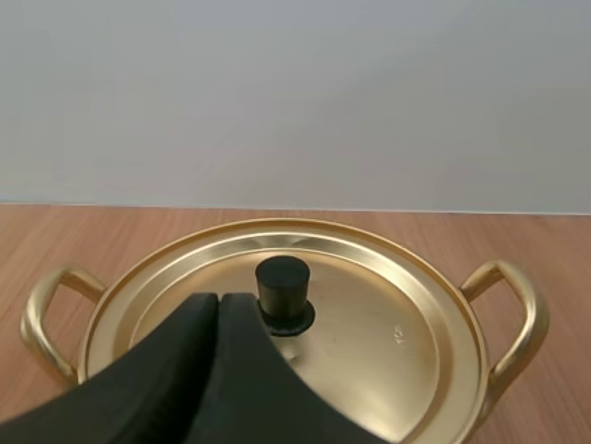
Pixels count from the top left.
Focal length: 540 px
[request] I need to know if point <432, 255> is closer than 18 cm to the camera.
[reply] no
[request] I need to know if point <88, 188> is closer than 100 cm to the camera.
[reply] yes
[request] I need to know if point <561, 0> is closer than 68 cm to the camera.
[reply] yes
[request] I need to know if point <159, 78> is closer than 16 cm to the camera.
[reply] no
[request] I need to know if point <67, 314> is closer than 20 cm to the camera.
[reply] no
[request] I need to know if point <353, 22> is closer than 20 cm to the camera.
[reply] no
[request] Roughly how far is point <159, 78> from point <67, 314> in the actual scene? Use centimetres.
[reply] about 17.9 cm
